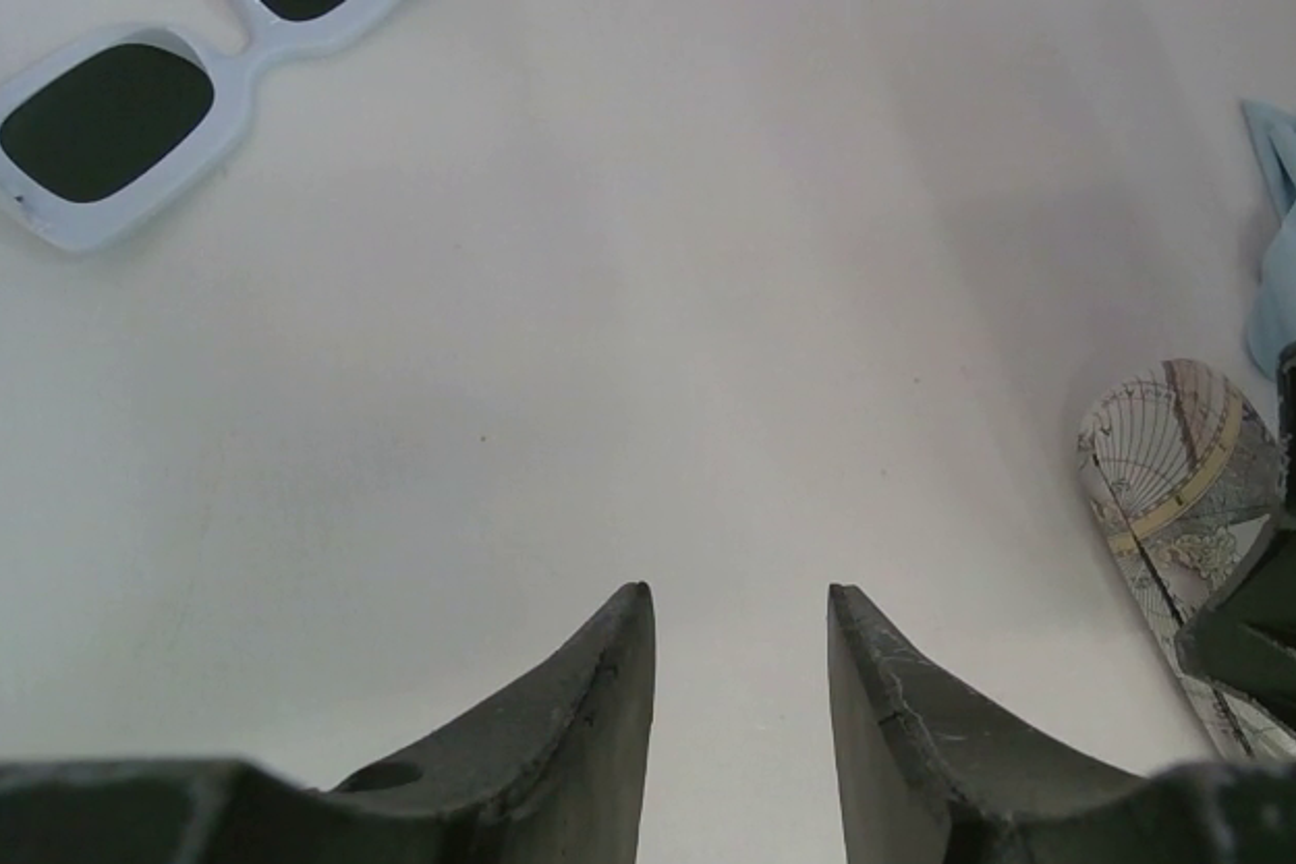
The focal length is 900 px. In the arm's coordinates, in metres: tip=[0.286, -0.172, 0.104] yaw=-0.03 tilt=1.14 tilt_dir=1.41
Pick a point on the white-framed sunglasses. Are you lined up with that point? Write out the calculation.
White-framed sunglasses: pixel (113, 117)
Going straight down, the gripper lands at: (645, 651)
Offset right in the picture ≈ -0.140 m
Offset up in the picture ≈ 0.131 m
Picture right, in the arm's axes = (cos(yaw), sin(yaw)) = (cos(-0.03), sin(-0.03)) = (1.000, -0.030)
Picture up, in the arm's axes = (-sin(yaw), cos(yaw)) = (0.030, 1.000)
Move = offset right · picture right + offset up · picture up = -0.140 · (1.000, -0.030) + 0.131 · (0.030, 1.000) = (-0.136, 0.135) m
Goal = tip + move = (0.286, -0.172) + (-0.136, 0.135) = (0.150, -0.037) m
Distance to move = √((-0.136)² + 0.135²) = 0.192 m
Lined up (within 0.02 m)? 0.192 ≥ 0.02, so no
